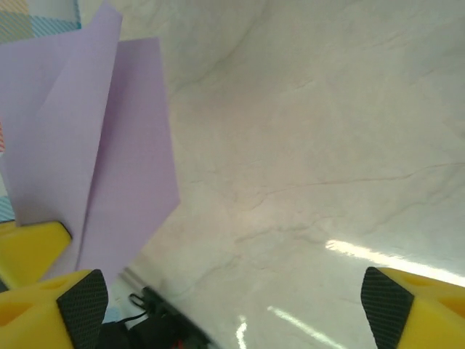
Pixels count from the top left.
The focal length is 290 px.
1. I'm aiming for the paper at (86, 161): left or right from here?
Pretty sure it's left.
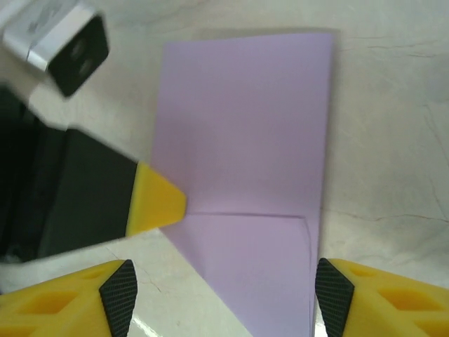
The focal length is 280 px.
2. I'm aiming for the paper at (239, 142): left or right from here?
Pretty sure it's right.
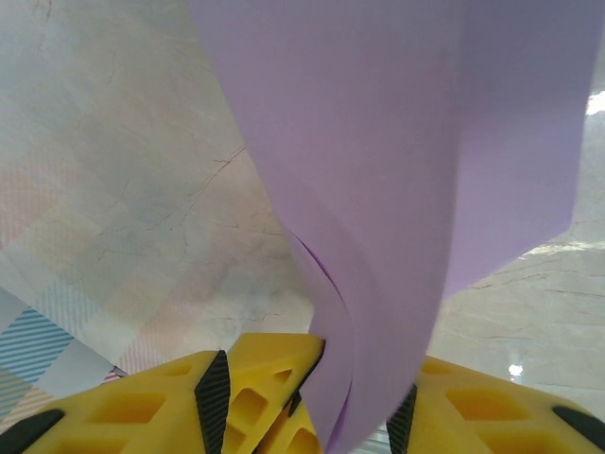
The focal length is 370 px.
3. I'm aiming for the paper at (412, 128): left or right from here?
Pretty sure it's right.
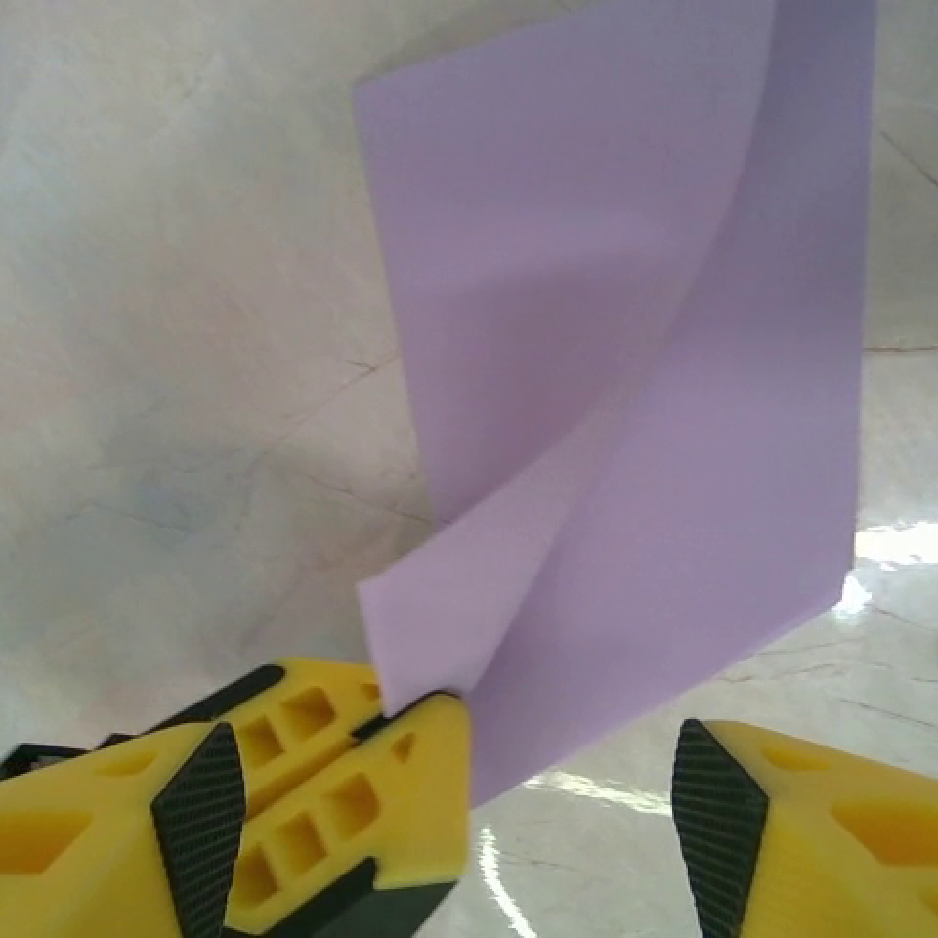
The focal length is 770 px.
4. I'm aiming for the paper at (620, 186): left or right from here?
Pretty sure it's right.
